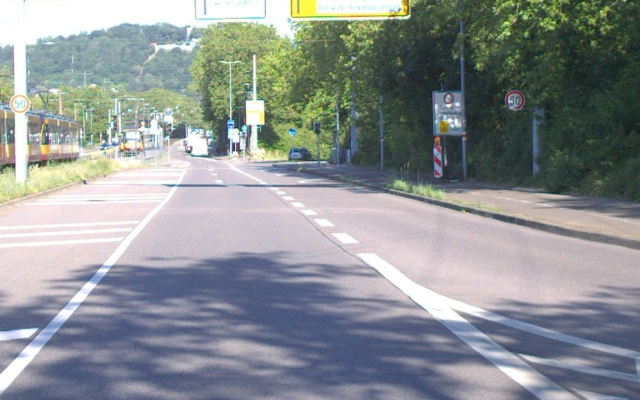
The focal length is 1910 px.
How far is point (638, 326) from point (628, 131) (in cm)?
3433

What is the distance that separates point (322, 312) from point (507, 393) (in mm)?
5682

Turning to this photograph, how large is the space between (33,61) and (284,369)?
45.7 meters

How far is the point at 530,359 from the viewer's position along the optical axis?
13.9 metres

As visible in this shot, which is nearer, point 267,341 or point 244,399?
point 244,399

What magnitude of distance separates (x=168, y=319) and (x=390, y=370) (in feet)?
13.6

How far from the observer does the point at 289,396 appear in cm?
1160

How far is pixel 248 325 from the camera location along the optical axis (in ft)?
52.9

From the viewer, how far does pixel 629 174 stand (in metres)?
47.4

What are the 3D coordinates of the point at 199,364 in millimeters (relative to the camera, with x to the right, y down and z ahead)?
(-834, 1133, 13201)

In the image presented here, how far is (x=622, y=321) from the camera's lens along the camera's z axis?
56.3ft

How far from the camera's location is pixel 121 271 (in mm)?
22550

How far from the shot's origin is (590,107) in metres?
55.3

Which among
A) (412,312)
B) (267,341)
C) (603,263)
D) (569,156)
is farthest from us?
(569,156)

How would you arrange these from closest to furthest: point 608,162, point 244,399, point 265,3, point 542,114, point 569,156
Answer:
point 244,399, point 608,162, point 569,156, point 265,3, point 542,114

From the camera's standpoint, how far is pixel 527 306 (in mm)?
18306

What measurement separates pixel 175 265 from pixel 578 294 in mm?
5840

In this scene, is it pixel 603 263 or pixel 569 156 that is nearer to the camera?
pixel 603 263

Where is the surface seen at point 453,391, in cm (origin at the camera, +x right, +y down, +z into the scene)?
(83, 119, 1197)

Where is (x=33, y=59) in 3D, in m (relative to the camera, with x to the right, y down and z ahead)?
(-8.72, -4.24, 57.73)

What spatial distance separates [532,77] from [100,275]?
4476cm

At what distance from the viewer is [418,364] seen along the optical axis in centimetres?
1358

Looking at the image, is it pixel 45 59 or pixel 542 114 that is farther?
pixel 542 114
